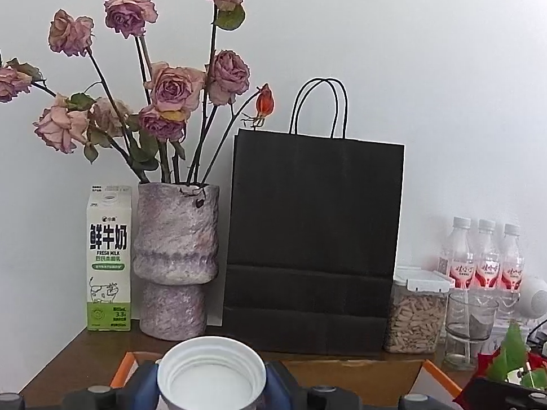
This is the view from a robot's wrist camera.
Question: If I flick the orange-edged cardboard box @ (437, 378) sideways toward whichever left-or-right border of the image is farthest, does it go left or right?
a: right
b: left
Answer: b

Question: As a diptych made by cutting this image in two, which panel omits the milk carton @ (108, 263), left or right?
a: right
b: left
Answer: a

